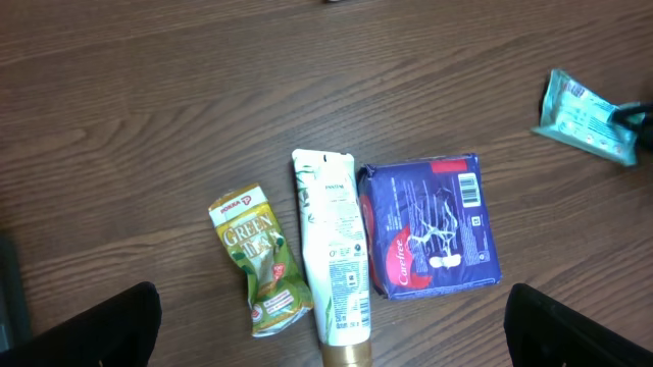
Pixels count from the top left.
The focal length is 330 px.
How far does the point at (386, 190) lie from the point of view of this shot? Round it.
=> 12 inches
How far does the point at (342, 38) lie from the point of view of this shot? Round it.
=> 15 inches
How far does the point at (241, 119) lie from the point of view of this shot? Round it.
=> 14 inches
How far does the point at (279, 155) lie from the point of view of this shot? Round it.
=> 14 inches
